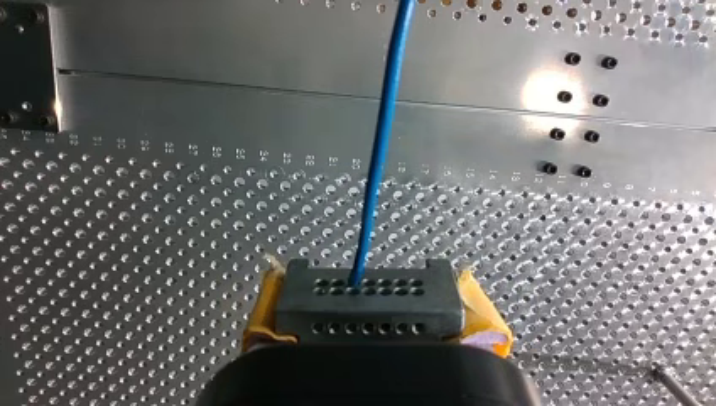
[INFO] point x=607, y=141 range from camera: 43.5 cm.
[INFO] spatial distance point x=137, y=349 to point x=607, y=141: 47.0 cm.
[INFO] point x=205, y=175 z distance from camera: 44.2 cm.
[INFO] point x=9, y=205 → point x=650, y=166 length: 56.2 cm.
[INFO] more remote of point x=137, y=349 and point x=98, y=21: Point x=137, y=349.
